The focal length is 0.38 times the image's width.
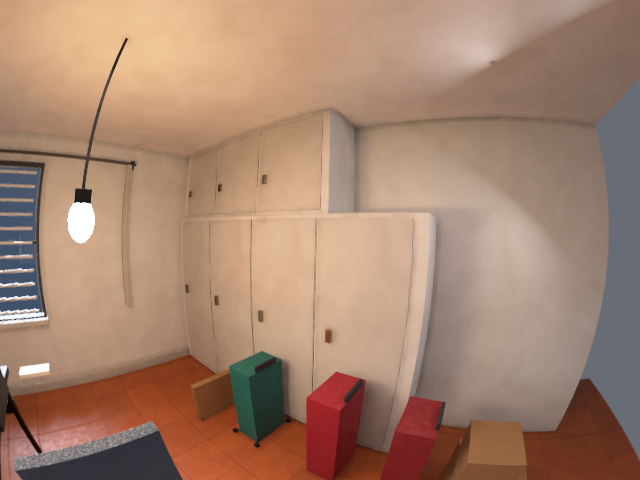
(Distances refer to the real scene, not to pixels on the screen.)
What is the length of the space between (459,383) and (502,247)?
1.161m

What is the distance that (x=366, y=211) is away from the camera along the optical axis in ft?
6.638

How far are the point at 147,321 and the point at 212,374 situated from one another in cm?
103.1

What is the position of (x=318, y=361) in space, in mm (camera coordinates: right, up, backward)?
(-11, -911, -1683)

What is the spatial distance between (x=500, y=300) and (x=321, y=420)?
149.2 centimetres

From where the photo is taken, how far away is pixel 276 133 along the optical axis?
1949mm

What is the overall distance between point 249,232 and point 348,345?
1217 millimetres

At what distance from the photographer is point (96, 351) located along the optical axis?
1727 millimetres

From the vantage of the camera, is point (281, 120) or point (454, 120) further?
point (281, 120)

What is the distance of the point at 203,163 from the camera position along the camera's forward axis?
2.564 metres

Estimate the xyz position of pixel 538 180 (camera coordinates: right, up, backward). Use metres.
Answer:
(1.619, 0.441, -1.264)

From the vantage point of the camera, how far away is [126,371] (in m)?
1.980

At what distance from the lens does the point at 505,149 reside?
54.81 inches

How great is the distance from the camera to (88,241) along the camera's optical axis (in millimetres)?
1762

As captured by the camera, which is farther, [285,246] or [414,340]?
[285,246]

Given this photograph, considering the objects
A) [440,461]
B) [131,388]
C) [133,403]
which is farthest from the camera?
[131,388]

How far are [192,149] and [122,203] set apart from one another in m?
1.048

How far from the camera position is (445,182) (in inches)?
65.74

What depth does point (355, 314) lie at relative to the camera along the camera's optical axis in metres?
1.528

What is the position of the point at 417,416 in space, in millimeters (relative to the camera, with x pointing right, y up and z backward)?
(531, -962, -1017)

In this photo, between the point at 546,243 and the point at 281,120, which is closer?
the point at 546,243

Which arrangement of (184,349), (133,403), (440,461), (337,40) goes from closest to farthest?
(337,40) < (440,461) < (133,403) < (184,349)

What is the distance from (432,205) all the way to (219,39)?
5.841 feet
